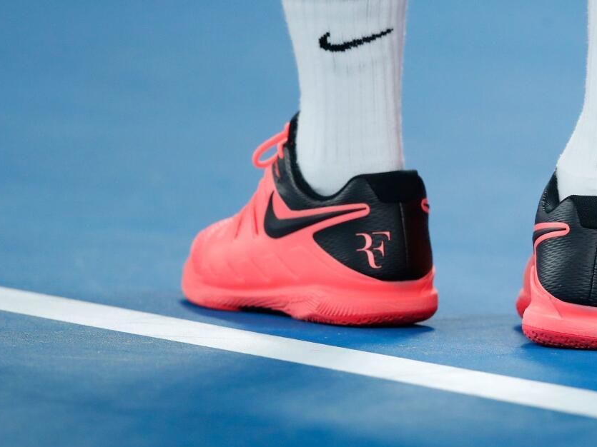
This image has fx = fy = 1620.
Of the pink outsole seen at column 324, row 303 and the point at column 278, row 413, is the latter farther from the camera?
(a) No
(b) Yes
(a) No
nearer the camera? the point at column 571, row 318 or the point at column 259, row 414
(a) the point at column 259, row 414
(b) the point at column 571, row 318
(a) the point at column 259, row 414
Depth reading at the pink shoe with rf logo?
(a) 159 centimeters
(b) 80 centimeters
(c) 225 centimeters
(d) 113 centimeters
(d) 113 centimeters
